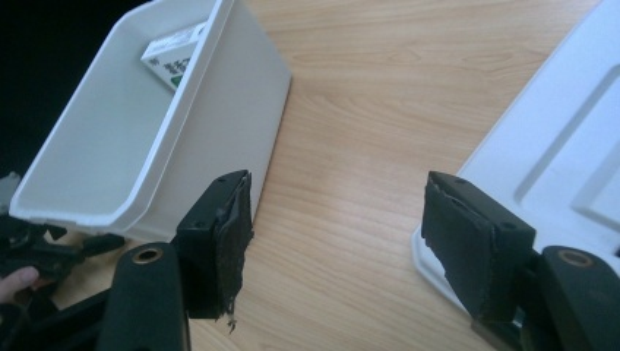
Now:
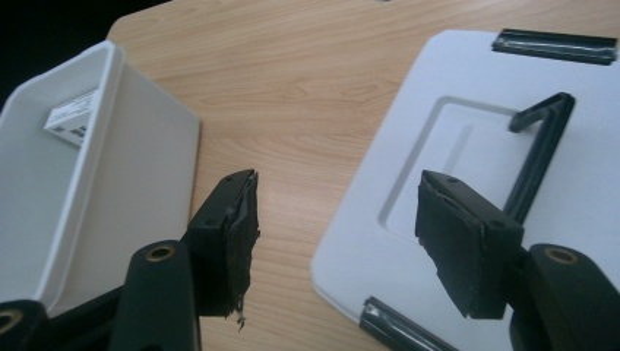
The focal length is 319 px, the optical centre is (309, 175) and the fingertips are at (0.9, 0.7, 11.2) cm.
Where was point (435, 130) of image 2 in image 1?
[600, 106]
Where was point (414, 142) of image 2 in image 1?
[570, 116]
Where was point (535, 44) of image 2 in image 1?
out of view
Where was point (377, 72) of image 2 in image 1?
[513, 40]
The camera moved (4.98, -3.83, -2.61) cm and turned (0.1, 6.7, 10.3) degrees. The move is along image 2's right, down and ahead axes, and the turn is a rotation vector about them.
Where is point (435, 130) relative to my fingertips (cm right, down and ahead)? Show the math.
Match in image 1: (600, 106)
Lens distortion: small
Without the rotation = (600, 106) rotated by (-0.1, -6.7, -10.3) degrees = (523, 69)
Shift in x = 523 - 435 = 88 px
Pixels from centre = 523 - 309 = 214 px
Depth = (focal length × move right - pixels from centre × move ahead) / shift = (319 × 4.98 - 214 × (-2.61)) / 88 = (1588.62 - (-558.54)) / 88 = 2147.16 / 88 = 24.4 cm
Right of the camera = (x - centre x) × depth / focal length = (435 - 309) × 24.4 / 319 = 9.6 cm
Down from the camera = (y - centre y) × depth / focal length = (130 - 175) × 24.4 / 319 = -3.4 cm
From the fingertips = (right, down, depth) - fingertips = (9.6, -3.4, 24.4) - (0.9, 0.7, 11.2) = (8.7, -4.1, 13.2) cm
Between the fingers? no
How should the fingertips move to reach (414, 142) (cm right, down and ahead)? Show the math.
Match in image 1: (570, 116)
Lens distortion: small
Without the rotation = (570, 116) rotated by (-0.1, -6.7, -10.3) degrees = (500, 82)
Shift in x = 500 - 414 = 86 px
Pixels from centre = 500 - 309 = 191 px
Depth = (focal length × move right - pixels from centre × move ahead) / shift = (319 × 4.98 - 191 × (-2.61)) / 86 = (1588.62 - (-498.51)) / 86 = 2087.13 / 86 = 24.3 cm
Right of the camera = (x - centre x) × depth / focal length = (414 - 309) × 24.3 / 319 = 8.0 cm
Down from the camera = (y - centre y) × depth / focal length = (142 - 175) × 24.3 / 319 = -2.5 cm
From the fingertips = (right, down, depth) - fingertips = (8.0, -2.5, 24.3) - (0.9, 0.7, 11.2) = (7.1, -3.2, 13.1) cm
Between the fingers? no
